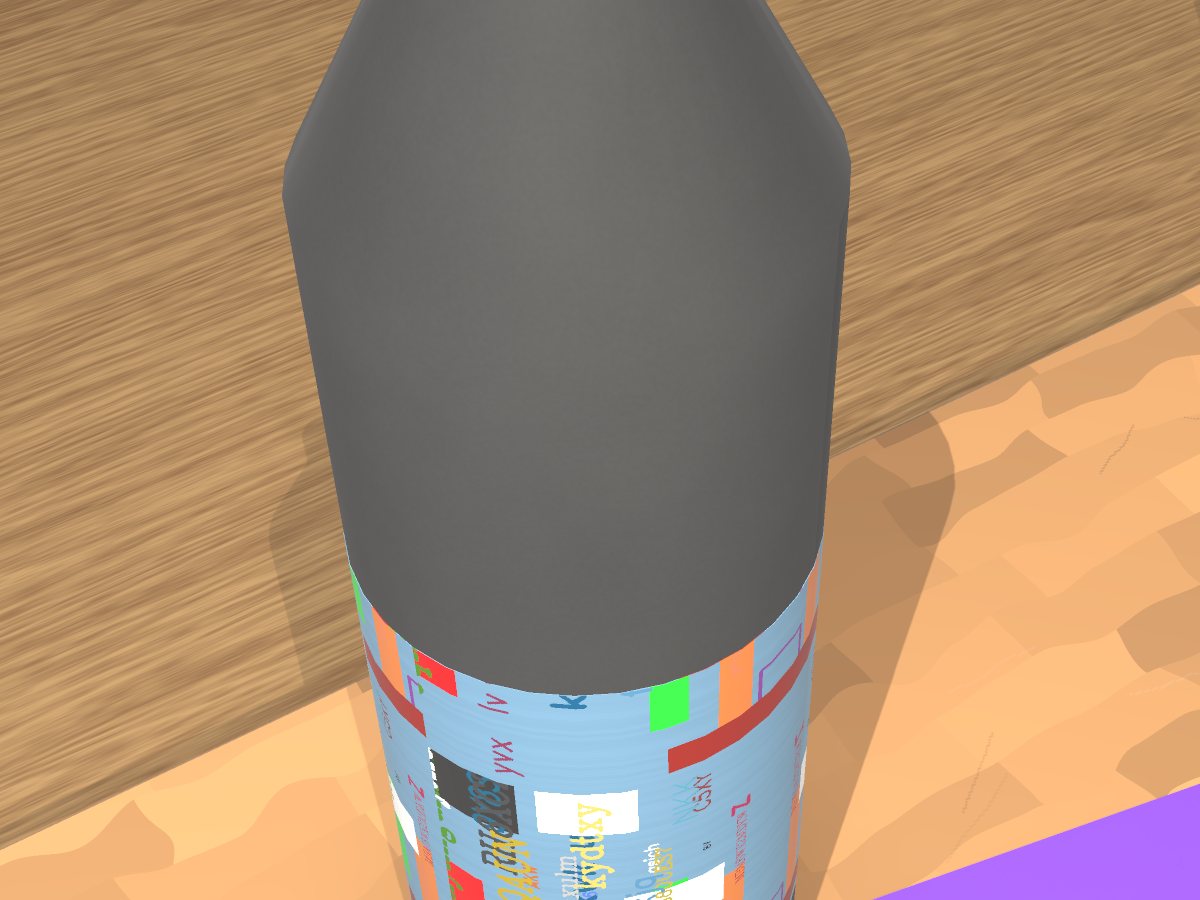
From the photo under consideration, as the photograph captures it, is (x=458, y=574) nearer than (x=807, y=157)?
No

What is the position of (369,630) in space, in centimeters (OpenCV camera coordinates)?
(-4.2, 3.3, 35.2)

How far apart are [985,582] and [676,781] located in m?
0.22

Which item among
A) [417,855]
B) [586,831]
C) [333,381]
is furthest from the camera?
[417,855]

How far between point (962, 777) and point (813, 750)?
0.04m

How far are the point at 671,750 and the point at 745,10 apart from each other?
0.13m

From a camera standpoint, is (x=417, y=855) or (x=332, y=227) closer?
(x=332, y=227)

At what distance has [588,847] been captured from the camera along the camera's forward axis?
0.36 metres

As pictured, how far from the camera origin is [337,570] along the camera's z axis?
151.1 cm

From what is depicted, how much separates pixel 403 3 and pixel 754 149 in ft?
0.17

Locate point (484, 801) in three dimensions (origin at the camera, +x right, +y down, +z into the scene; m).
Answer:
(-0.021, 0.064, 0.358)

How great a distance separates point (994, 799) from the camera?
0.49 m

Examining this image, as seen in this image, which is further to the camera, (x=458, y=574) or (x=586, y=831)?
(x=586, y=831)

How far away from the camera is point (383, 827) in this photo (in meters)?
0.49

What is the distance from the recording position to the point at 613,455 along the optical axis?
287 mm

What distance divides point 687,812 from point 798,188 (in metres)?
0.13

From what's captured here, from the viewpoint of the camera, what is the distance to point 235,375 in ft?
5.48

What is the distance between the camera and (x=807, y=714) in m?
0.39

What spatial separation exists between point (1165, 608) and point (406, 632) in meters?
0.28

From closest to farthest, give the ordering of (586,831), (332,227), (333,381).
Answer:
(332,227), (333,381), (586,831)

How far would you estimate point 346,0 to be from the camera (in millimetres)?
2070

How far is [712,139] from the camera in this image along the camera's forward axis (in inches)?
10.63

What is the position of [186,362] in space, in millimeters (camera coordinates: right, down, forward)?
(-356, -75, 1682)
